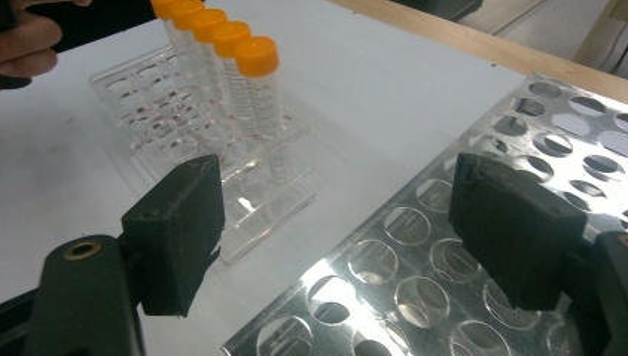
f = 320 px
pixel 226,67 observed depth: 18 cm
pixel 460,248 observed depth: 13 cm
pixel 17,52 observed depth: 20 cm
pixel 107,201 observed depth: 25 cm
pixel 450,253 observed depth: 13 cm
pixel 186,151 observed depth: 19 cm
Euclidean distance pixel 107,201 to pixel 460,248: 25 cm
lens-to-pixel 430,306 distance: 12 cm
